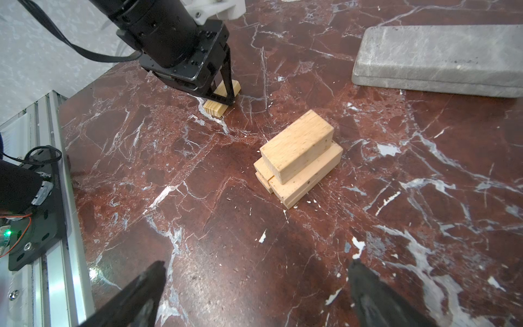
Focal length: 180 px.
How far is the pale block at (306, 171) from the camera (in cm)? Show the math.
Actual span ≈ 7.7 cm
Edge pixels: (277, 196), (338, 144)
Span in pixels = √((338 − 277)² + (196 − 144)²) = 80 px
Depth = focal length × actual span ÷ span in pixels = 180 × 7.7 ÷ 80 = 17.3 cm
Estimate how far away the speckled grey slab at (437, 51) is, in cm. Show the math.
Actual span ≈ 7.0 cm
Edge pixels: (437, 26), (437, 91)
Span in pixels = 91 − 26 = 65 px
Depth = focal length × actual span ÷ span in pixels = 180 × 7.0 ÷ 65 = 19.4 cm
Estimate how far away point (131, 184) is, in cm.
26.2
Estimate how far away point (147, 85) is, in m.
0.370
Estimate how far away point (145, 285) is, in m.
0.077
